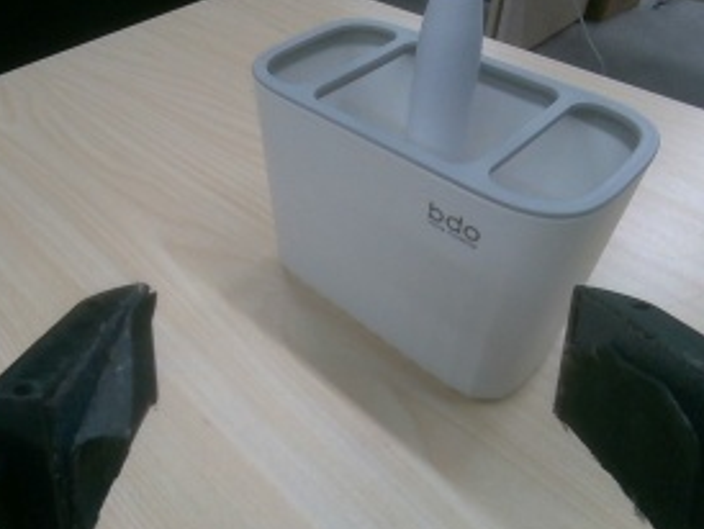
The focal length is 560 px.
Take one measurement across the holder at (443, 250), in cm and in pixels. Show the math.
Physical size: about 13.3 cm
Edge pixels: (324, 297), (525, 71)
Size in the image = sqrt((525 - 324)^2 + (297 - 71)^2) = 302 px
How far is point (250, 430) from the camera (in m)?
0.243
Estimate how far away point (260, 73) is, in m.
0.224
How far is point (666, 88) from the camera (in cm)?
164.2
